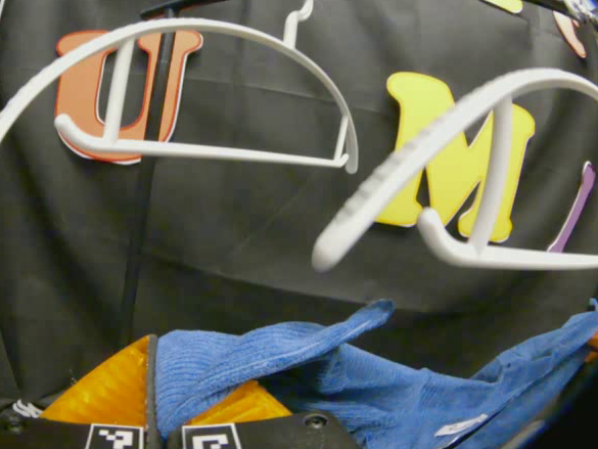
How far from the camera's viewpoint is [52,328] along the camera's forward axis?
594 mm

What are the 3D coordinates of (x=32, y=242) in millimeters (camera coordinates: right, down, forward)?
(-557, 60, 524)

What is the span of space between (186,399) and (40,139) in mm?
636

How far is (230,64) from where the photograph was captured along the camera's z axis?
492mm

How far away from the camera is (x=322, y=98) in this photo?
512 millimetres

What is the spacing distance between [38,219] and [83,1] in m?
0.542

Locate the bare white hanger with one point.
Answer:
(495, 171)

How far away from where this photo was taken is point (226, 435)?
0.223 feet

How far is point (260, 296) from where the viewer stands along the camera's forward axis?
56.4cm

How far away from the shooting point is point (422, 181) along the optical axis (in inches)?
21.58

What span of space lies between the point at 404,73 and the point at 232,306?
0.554 meters

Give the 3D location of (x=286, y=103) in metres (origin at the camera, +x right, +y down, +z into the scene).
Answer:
(-0.009, -0.225, 0.517)

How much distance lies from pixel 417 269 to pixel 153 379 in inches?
21.80

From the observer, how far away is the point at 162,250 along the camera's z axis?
54.0 cm

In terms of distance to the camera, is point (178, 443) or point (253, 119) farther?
point (253, 119)

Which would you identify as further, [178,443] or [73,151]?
[73,151]

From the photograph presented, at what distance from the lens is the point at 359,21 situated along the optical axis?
468 millimetres
